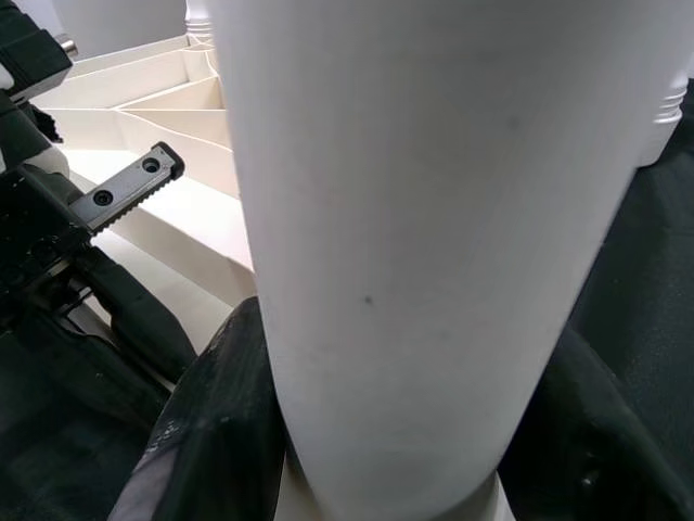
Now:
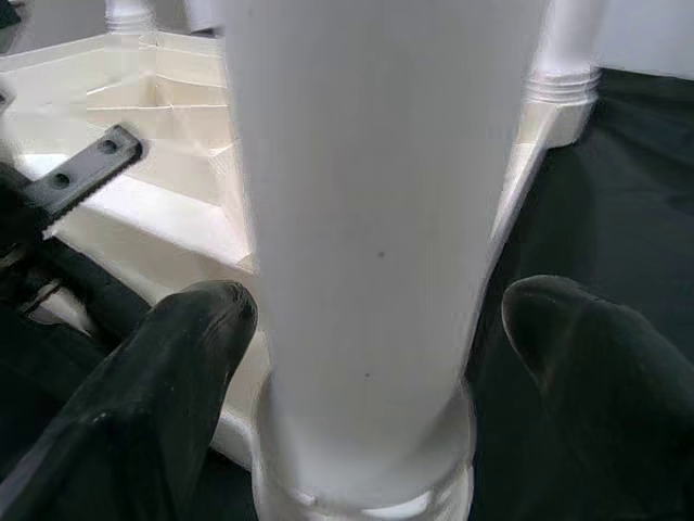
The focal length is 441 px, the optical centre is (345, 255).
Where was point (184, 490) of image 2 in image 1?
on the gripper
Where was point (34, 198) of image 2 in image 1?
[79, 213]
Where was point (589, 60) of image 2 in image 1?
[684, 71]
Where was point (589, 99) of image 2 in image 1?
[676, 115]
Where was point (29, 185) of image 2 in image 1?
[78, 199]
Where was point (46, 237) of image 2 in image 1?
[90, 250]
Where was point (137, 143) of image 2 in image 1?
[175, 163]
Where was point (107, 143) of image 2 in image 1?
[151, 160]
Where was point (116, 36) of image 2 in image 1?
[192, 37]
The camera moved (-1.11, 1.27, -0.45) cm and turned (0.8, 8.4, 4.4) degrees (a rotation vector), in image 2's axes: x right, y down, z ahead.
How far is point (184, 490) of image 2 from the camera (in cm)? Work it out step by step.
Match in image 1: it moves with the camera, so can't triangulate
Estimated depth ≈ 6.4 cm
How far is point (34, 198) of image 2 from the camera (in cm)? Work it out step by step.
Match in image 1: (79, 213)
Lens distortion: small
Corrected for the turn = (79, 213) rotated by (-0.8, -8.4, -4.4) degrees = (-21, 240)
Disparity in x = -21 - 34 = -55 px
Pixels from centre = -21 - 345 = -366 px
Depth = (focal length · move right - pixels from centre · move ahead) / disparity = (441 · (-1.11) - (-366) · (-0.45)) / (-55) = (-489.51 - 164.7) / (-55) = -654.21 / (-55) = 11.9 cm
